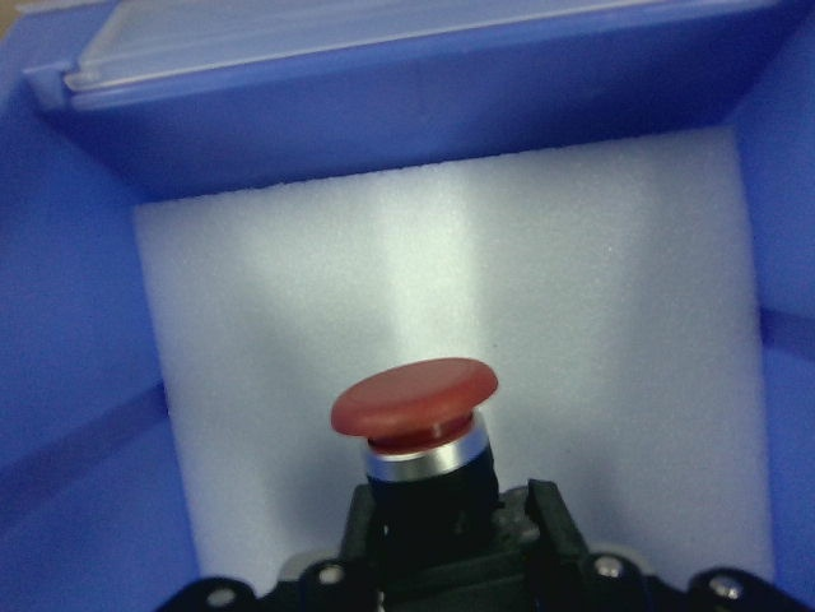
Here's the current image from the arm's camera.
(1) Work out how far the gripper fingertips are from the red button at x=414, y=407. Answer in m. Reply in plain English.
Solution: Straight-line range from the fingertips to the red button at x=414, y=407: 0.046 m.
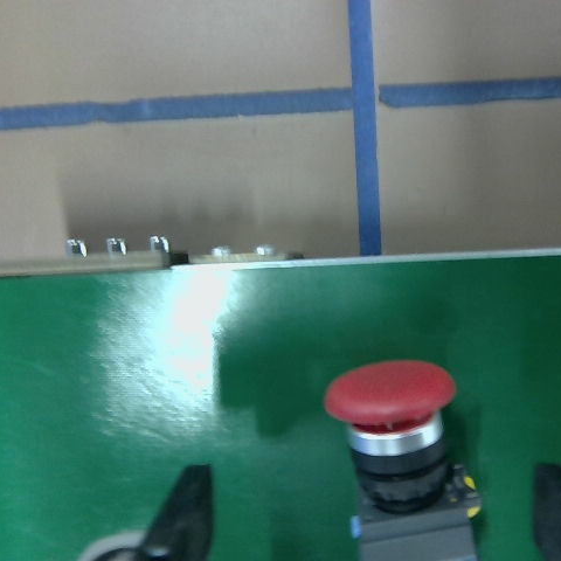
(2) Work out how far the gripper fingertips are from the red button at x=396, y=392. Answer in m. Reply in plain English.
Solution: Straight-line range from the fingertips to the red button at x=396, y=392: 0.026 m.
